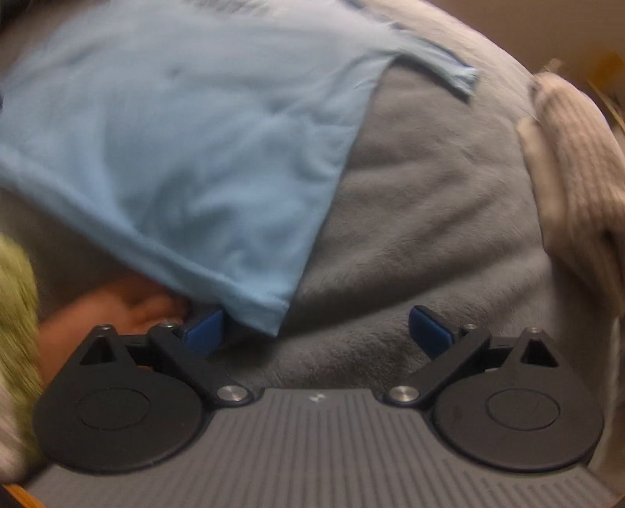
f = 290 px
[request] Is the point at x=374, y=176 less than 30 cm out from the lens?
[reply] yes
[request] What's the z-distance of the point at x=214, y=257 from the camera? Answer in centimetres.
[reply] 17.0
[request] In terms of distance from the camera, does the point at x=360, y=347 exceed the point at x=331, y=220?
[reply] no
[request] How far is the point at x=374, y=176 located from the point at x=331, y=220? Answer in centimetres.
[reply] 5.5
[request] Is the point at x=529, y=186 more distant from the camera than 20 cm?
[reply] yes
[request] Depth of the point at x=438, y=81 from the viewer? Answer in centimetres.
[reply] 30.6
